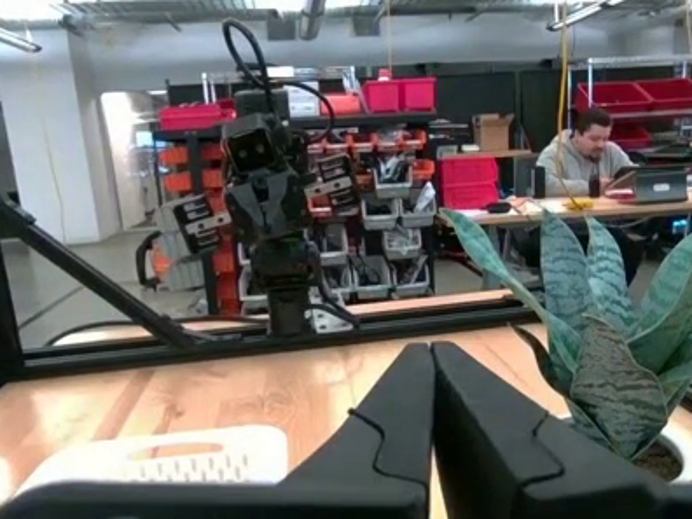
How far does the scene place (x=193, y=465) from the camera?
357 millimetres

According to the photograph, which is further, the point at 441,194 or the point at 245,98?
the point at 441,194

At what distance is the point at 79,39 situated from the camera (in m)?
4.932

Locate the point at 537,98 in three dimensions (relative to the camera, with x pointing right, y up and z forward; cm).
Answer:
(147.1, 123.4, 424.6)

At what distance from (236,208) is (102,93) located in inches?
202.12

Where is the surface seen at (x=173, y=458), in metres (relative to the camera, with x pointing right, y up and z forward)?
(-0.109, -0.126, 0.358)

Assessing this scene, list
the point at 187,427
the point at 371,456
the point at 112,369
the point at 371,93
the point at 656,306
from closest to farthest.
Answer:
the point at 371,456 < the point at 656,306 < the point at 187,427 < the point at 112,369 < the point at 371,93

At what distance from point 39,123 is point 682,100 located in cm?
518.8

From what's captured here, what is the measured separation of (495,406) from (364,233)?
2.247 metres

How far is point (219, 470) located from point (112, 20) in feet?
17.862

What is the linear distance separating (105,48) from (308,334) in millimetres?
5109

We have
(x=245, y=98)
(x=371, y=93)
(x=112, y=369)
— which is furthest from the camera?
(x=371, y=93)

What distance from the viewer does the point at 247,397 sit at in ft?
1.949

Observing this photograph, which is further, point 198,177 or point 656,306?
point 198,177

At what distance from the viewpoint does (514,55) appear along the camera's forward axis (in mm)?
4831

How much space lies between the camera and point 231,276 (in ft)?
7.971

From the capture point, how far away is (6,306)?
0.670 meters

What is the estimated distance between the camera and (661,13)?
15.440 feet

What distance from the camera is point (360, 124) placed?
2255 mm

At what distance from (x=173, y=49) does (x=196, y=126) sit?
9.946ft

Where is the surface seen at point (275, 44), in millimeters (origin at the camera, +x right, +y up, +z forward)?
(-596, 1826, 4814)

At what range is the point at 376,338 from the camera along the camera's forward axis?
728 mm

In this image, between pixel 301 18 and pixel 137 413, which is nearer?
pixel 137 413
